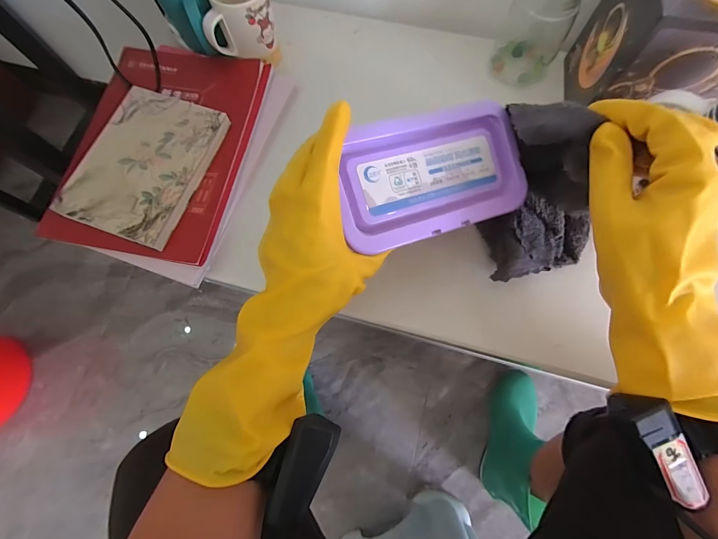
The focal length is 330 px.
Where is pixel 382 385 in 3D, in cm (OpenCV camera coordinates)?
(5.0, 25.3, 71.4)

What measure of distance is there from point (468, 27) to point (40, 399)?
1120 millimetres

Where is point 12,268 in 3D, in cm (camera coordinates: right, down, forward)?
(-85.3, -0.2, 80.9)

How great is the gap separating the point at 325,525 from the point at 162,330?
1.781 feet

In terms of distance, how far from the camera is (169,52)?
18.06 inches

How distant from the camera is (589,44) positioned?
0.387 meters

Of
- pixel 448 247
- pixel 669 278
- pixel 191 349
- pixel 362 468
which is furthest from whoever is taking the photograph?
pixel 191 349

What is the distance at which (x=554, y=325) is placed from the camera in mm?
367

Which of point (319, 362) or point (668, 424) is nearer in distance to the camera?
point (668, 424)

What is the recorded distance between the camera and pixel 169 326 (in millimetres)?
764

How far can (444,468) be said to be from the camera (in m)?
0.674

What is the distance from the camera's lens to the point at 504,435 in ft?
2.039

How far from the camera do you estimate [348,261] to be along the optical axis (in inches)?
9.80

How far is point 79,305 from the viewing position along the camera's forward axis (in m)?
0.883

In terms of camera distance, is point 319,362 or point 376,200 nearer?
point 376,200

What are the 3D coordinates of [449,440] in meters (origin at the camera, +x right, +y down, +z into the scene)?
(0.190, 0.357, 0.687)

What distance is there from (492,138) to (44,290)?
1066mm

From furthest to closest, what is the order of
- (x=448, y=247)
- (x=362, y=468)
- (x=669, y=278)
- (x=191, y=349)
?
(x=191, y=349) → (x=362, y=468) → (x=448, y=247) → (x=669, y=278)

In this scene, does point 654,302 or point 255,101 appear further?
point 255,101

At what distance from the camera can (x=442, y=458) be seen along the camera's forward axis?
0.678 metres

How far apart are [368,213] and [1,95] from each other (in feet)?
3.884

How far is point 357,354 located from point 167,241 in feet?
1.596

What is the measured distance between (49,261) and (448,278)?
0.995 m
